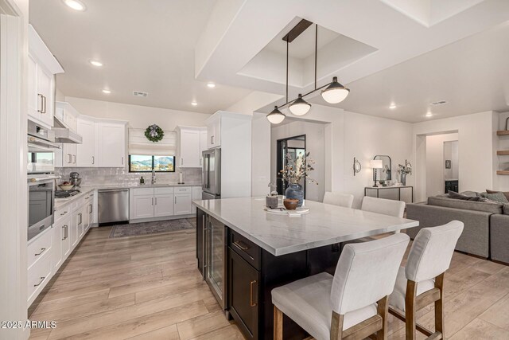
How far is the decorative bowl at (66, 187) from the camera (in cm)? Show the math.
Opposite edges: (58, 187), (73, 187)
Real size: about 28.1 cm
Apparent size = 73 - 58 = 15 px
Focal length: about 230 px
Distance = focal length * real size / apparent size = 230 * 28.1 / 15 = 430.9 cm
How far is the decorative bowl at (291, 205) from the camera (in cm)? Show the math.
Opposite edges: (283, 203), (298, 203)
Real size: about 15.3 cm
Apparent size = 298 - 283 = 15 px
Distance = focal length * real size / apparent size = 230 * 15.3 / 15 = 234.6 cm
